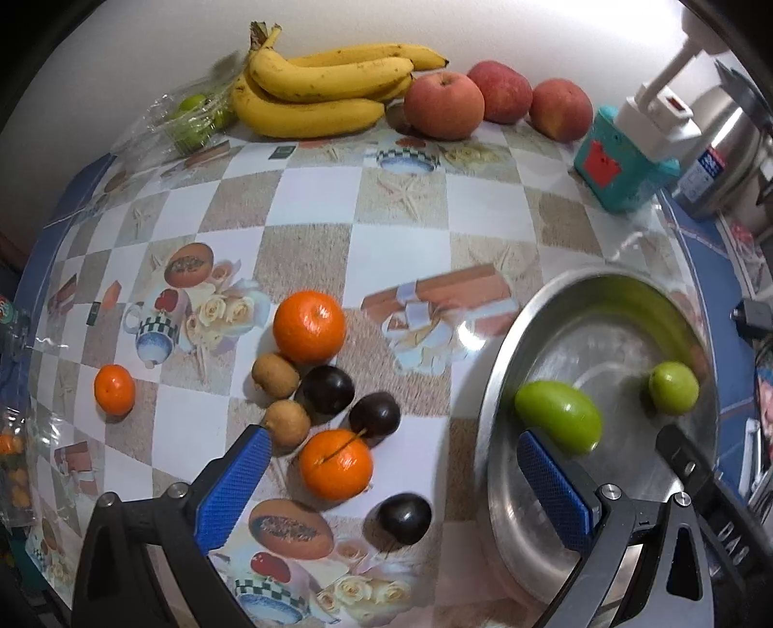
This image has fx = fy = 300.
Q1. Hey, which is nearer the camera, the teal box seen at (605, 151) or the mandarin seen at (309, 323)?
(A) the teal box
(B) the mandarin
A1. B

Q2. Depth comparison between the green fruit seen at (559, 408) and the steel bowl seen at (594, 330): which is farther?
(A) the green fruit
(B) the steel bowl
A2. B

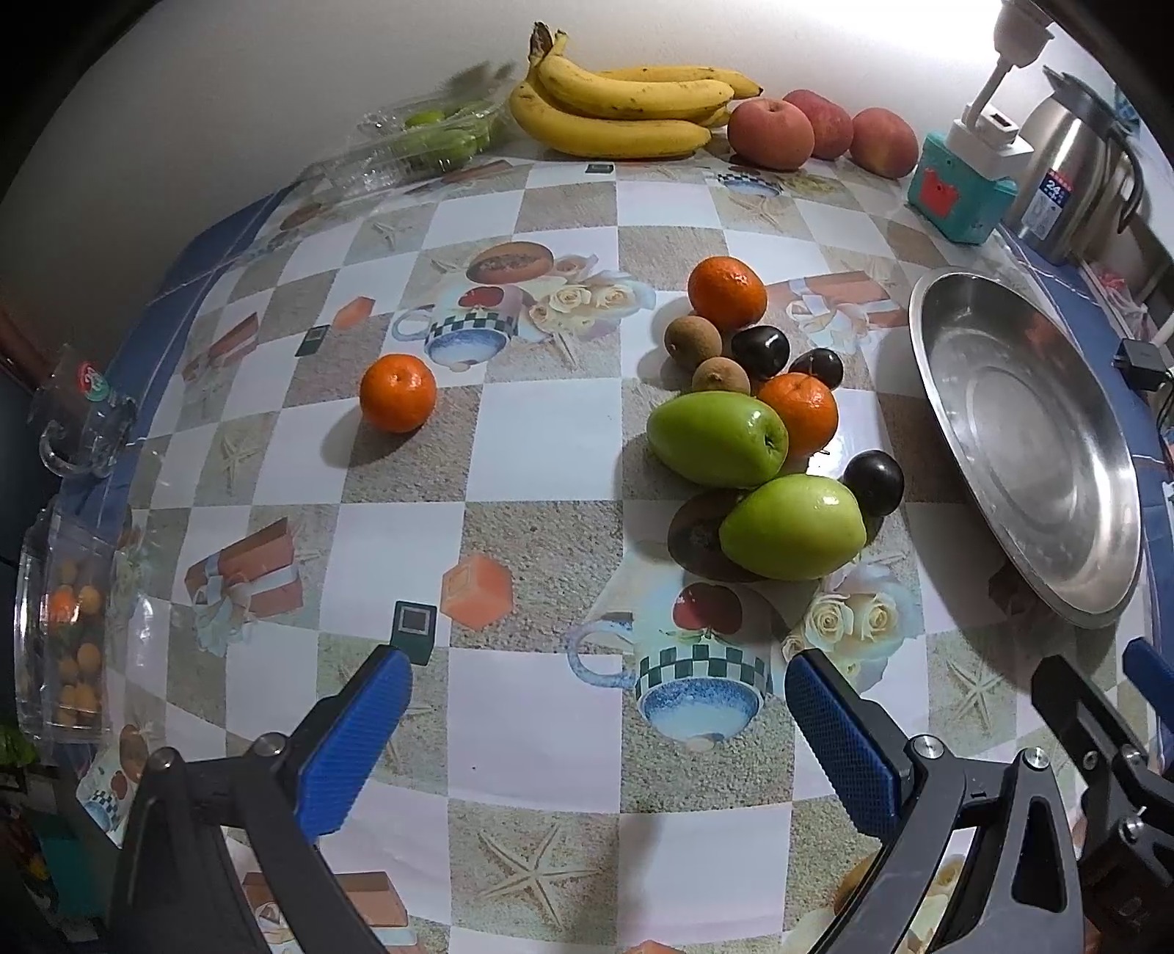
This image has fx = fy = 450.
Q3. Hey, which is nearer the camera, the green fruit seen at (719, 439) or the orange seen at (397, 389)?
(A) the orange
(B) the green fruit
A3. B

